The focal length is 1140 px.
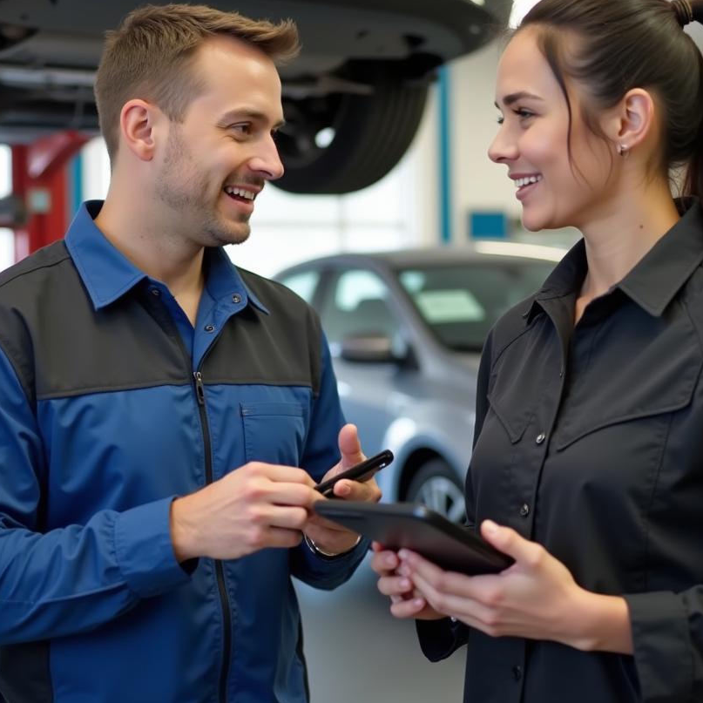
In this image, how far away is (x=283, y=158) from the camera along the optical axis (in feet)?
12.3

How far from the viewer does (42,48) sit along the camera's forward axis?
2.94 metres

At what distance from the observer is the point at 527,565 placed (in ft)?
3.62

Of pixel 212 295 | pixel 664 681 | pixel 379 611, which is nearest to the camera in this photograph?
pixel 664 681

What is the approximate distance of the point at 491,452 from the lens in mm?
1354

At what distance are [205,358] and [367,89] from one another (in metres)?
2.06

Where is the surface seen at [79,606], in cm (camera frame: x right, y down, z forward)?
(-31, 29, 130)

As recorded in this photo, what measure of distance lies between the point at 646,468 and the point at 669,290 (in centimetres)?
20

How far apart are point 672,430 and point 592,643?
229mm

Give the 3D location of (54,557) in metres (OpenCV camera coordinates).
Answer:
(-0.33, 0.23, 1.30)

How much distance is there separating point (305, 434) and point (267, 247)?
962 centimetres

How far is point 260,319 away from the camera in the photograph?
1.62 meters

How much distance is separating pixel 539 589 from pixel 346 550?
0.50m

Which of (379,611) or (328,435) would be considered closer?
(328,435)

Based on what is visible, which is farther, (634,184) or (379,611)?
(379,611)

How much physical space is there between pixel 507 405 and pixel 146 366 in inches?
17.9

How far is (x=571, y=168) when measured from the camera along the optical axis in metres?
1.29

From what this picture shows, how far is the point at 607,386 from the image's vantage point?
4.11 feet

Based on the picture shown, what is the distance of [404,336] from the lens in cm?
406

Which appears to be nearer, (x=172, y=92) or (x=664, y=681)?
(x=664, y=681)

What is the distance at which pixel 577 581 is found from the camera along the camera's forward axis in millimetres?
1219

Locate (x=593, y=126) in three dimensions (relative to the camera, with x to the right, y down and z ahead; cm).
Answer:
(28, -26, 129)

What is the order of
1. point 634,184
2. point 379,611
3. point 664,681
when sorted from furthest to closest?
point 379,611 → point 634,184 → point 664,681
